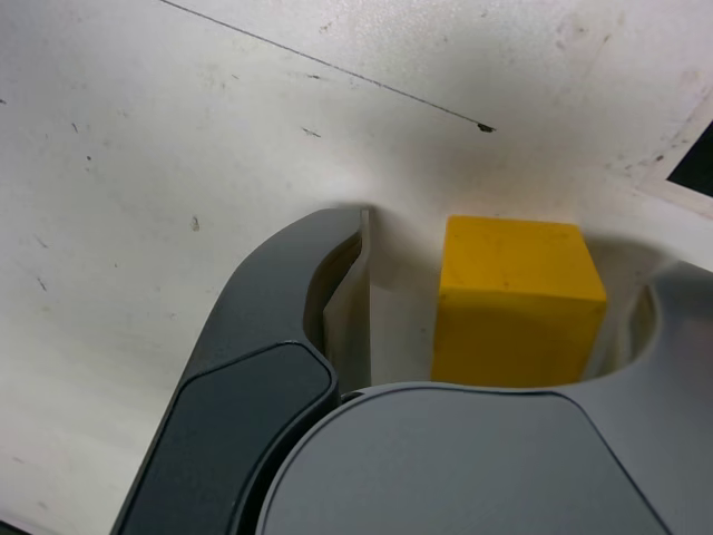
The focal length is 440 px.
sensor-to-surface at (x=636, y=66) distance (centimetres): 11
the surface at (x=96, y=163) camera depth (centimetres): 15
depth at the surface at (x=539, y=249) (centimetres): 11
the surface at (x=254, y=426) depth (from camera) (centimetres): 6
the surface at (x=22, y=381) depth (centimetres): 24
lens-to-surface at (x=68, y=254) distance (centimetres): 18
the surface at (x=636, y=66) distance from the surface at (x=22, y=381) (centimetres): 31
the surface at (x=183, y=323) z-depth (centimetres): 19
